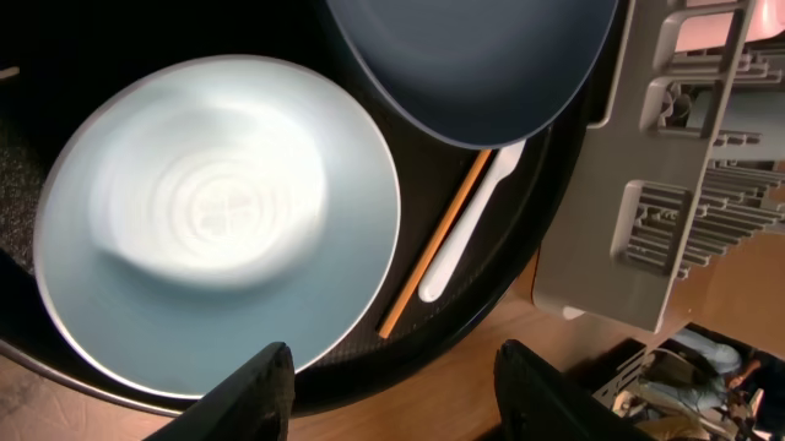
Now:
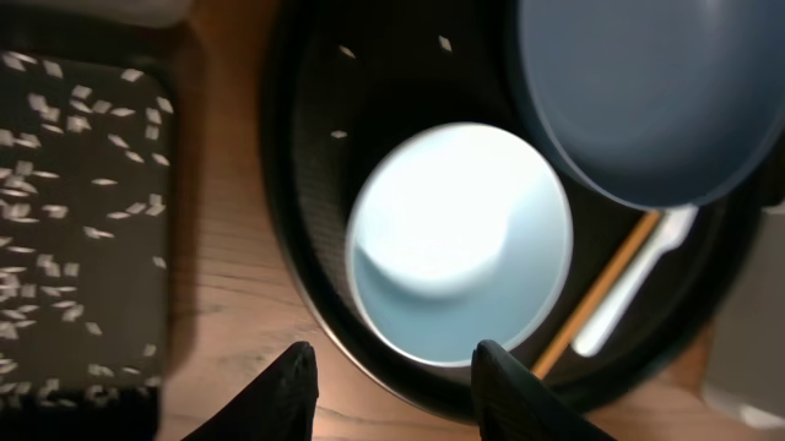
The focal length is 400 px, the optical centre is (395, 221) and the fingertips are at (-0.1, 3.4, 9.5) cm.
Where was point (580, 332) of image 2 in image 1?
[425, 278]
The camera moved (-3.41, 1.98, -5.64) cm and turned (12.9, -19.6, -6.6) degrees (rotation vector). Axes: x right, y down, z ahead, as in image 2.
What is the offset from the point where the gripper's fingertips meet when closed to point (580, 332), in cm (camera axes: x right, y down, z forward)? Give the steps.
Match in image 1: (425, 278)
Lens distortion: small
Without the rotation = (425, 278) rotated by (-12.9, 19.6, 6.6) degrees = (566, 398)
Parallax in y = 398 − 332 = 66 px
Pixels from centre = 398 − 221 = 177 px
Depth = (focal length × move down − pixels from centre × move ahead) ÷ parallax = (400 × 1.98 − 177 × (-5.64)) ÷ 66 = (792 − (-998.28)) ÷ 66 = 1790.28 ÷ 66 = 27.1 cm
Right of the camera ≈ 12.7 cm
Down from the camera ≈ 7.6 cm
Offset = (right, down, depth) − fingertips = (12.7, 7.6, 27.1) − (-0.1, 3.4, 9.5) = (12.8, 4.2, 17.6) cm
Between the fingers? no
